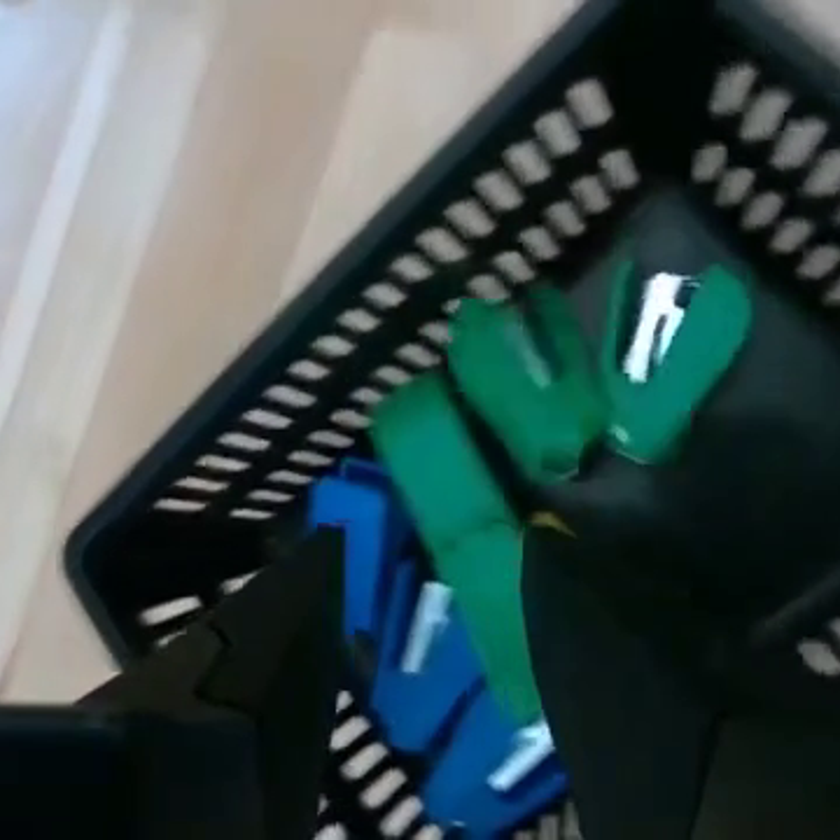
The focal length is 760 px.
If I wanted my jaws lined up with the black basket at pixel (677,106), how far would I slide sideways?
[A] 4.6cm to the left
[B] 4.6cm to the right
B
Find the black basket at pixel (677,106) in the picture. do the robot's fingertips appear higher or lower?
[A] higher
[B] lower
B
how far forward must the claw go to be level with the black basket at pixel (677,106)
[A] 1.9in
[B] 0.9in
A
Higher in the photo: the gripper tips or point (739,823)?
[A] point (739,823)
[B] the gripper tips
B
